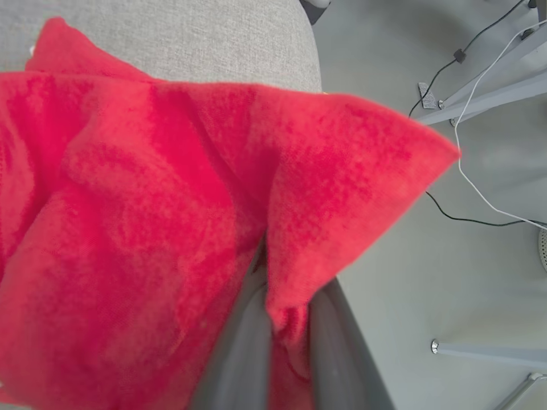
Tell me if pixel (463, 298) is farther away than pixel (530, 265). Return a boolean.
false
Pixel (474, 33) is how far from the camera in cm? Round it. Leave out the unit.
124
Who's closer to the camera, pixel (220, 18) or pixel (538, 326)?
pixel (220, 18)
I'd like the distance from the camera to pixel (244, 60). In cm, please. Round it. Leave out the unit.
23
What is the distance between the camera and pixel (510, 158) in cm? Round it. Leave out the unit.
115
how far between pixel (463, 298) and pixel (474, 33)
In cm, please. Round it. Leave out the unit.
119
How far are pixel (220, 18) and pixel (530, 265) from each other in cm? Round it. Leave out the unit.
149
Using depth, how far is pixel (244, 60) from pixel (538, 326) in cm? Round it. Leave out the unit.
154
